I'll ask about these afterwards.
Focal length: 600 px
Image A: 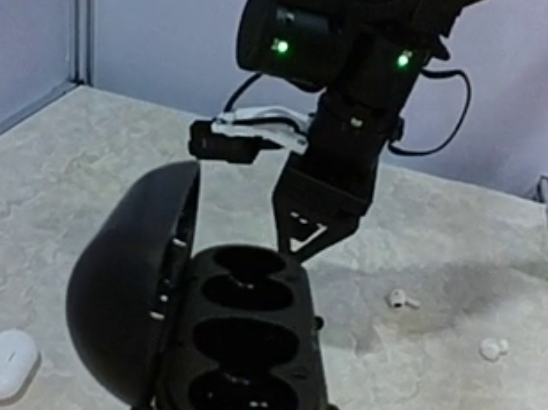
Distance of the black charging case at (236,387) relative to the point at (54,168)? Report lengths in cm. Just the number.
65.7
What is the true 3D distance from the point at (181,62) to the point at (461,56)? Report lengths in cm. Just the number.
41.4
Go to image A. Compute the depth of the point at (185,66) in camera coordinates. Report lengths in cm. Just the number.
89.0
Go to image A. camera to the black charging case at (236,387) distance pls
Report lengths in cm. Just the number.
8.4
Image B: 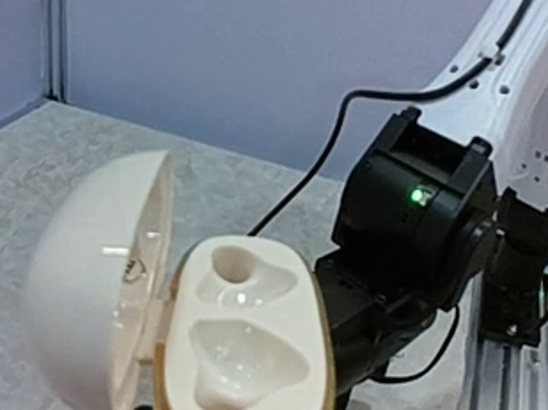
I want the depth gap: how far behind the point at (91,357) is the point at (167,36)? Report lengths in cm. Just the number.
83.0
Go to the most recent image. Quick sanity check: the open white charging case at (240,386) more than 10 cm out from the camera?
No
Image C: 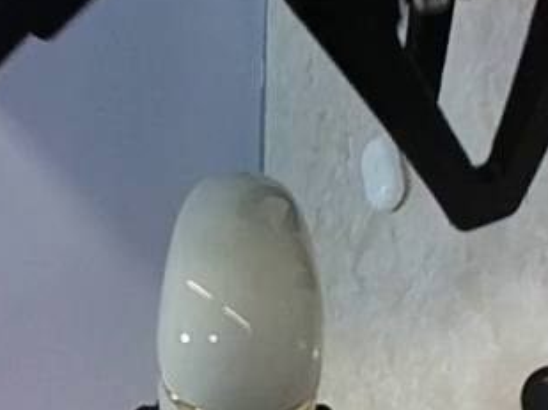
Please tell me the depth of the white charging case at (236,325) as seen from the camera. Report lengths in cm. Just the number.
7.8
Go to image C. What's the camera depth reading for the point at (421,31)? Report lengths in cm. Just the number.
15.4
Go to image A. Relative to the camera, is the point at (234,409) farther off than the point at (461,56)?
No
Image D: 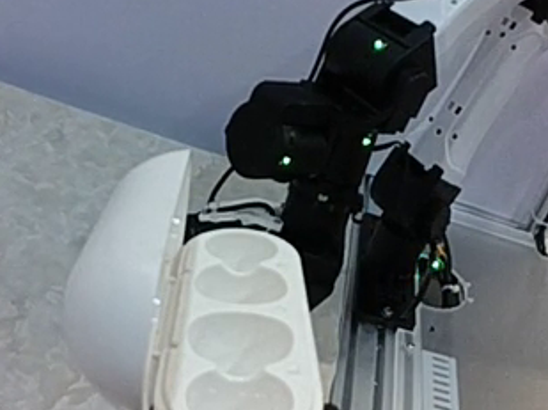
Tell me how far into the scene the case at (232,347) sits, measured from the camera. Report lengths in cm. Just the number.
8.5
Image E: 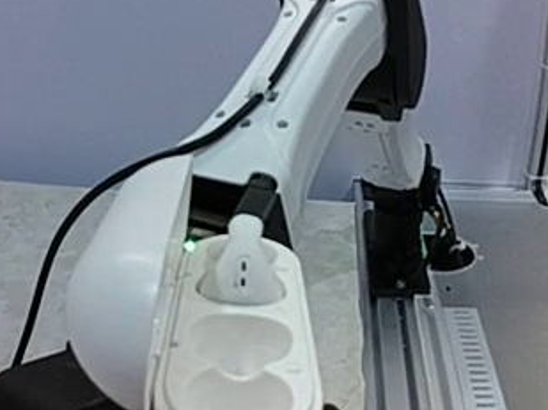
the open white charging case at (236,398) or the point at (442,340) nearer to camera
open white charging case at (236,398)
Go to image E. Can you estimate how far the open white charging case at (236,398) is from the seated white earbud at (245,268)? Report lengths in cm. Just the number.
2.5
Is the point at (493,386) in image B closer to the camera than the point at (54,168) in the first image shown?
Yes
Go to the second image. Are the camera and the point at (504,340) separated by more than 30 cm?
Yes
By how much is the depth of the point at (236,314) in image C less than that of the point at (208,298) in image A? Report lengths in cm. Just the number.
2.6
